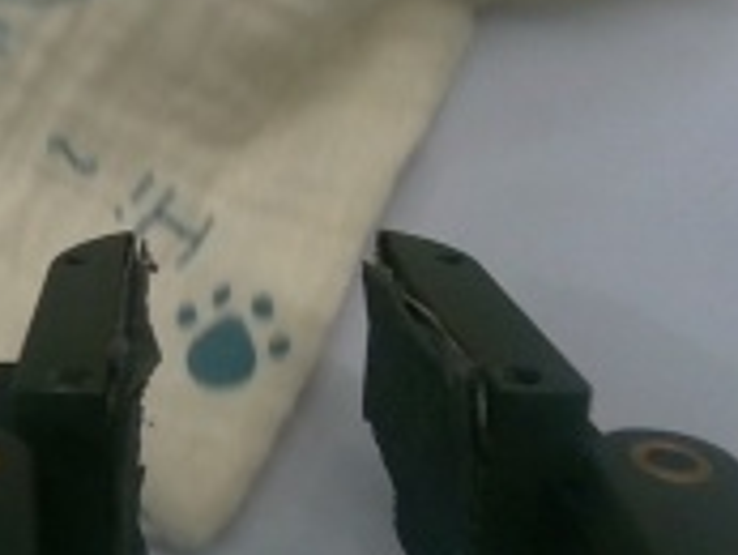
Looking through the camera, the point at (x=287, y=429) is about five inches away.
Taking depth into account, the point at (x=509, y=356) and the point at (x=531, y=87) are three inches apart.
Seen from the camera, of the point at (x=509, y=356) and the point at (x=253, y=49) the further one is the point at (x=253, y=49).
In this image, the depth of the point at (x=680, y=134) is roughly six inches.
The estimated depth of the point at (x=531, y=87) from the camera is six inches.
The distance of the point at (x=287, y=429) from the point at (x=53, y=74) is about three inches.
